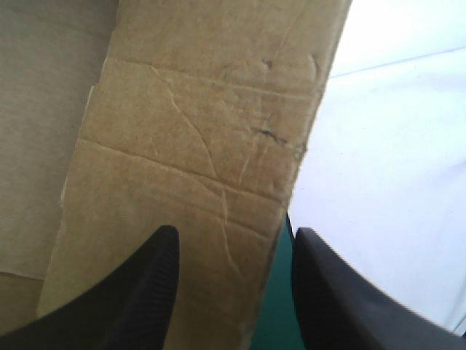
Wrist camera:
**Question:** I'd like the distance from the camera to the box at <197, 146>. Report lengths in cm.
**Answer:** 12.9

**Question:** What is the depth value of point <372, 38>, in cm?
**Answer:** 26.8

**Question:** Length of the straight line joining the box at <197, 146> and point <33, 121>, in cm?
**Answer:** 13.5

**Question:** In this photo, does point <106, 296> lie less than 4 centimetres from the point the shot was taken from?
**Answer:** No

